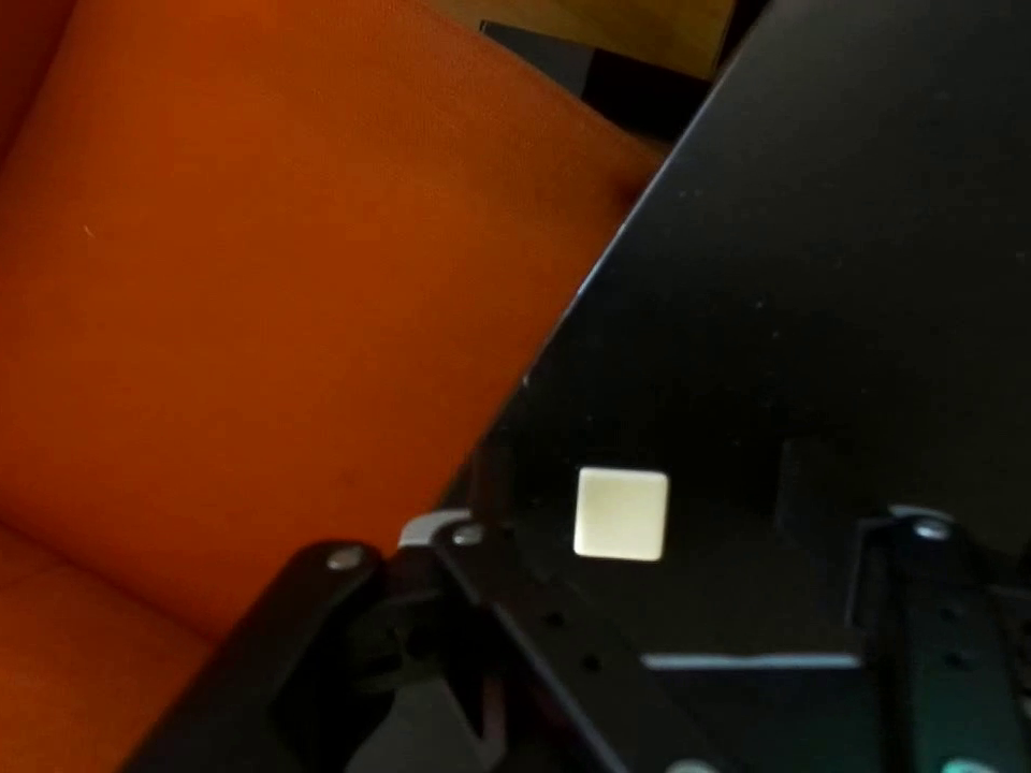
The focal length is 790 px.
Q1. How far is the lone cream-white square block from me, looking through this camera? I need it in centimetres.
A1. 17 cm

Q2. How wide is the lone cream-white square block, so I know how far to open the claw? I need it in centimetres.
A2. 2 cm

